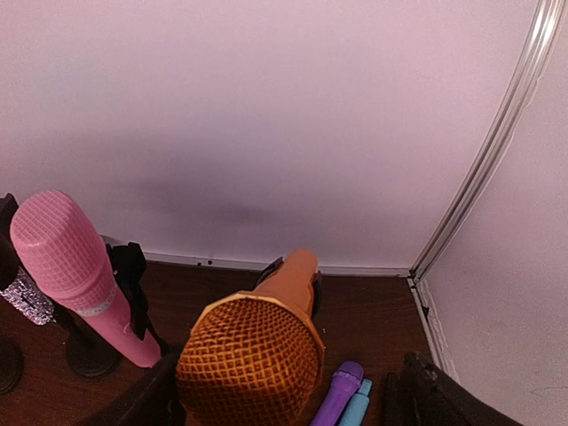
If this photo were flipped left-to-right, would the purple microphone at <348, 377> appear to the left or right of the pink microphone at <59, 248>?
left
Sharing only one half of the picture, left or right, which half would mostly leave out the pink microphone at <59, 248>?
right
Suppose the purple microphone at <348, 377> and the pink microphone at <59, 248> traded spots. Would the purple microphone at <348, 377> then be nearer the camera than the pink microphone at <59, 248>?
yes
